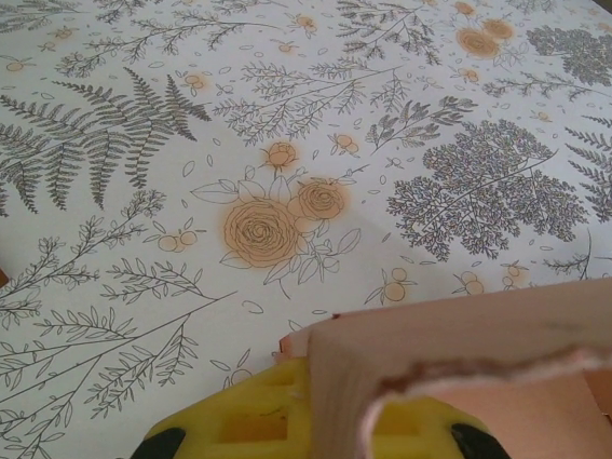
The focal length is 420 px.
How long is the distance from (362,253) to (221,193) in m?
0.085

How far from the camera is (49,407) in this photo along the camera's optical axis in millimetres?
167

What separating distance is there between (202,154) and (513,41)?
31.7 centimetres

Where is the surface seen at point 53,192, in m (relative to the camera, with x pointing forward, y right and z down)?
(0.218, -0.131, -0.019)

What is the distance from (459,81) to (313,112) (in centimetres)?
13.4

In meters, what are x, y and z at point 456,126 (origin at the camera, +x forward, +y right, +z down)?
(0.303, 0.109, -0.075)

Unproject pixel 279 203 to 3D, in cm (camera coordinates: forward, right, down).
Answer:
(23.9, -1.5, -1.5)

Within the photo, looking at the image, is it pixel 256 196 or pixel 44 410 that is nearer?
pixel 44 410

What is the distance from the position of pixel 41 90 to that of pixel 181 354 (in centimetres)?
18.7

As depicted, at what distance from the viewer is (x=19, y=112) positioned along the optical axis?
24.1 centimetres

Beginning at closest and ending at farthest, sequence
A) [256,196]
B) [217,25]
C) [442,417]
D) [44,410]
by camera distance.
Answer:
1. [442,417]
2. [44,410]
3. [256,196]
4. [217,25]

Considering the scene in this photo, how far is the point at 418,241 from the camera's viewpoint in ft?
0.796

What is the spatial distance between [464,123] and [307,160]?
130mm

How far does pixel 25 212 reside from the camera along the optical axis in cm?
20.9

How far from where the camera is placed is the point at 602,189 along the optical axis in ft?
0.970

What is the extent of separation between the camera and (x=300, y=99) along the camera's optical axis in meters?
0.289

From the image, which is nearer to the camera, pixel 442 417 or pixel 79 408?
pixel 442 417

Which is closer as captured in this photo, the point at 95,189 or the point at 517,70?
the point at 95,189

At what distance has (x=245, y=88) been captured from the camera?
0.937 feet

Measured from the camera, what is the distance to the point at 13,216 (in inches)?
8.14

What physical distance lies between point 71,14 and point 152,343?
250mm

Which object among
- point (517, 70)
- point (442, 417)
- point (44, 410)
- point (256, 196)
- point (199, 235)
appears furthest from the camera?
point (517, 70)

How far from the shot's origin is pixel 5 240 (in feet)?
0.654
